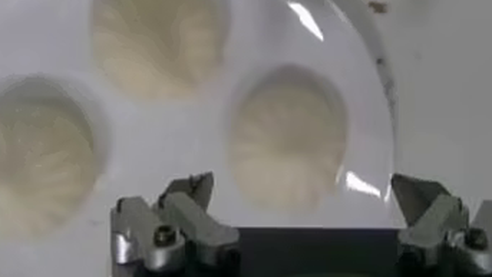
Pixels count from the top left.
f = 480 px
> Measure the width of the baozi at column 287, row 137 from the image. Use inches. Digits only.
3.1
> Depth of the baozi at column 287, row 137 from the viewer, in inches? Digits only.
12.8
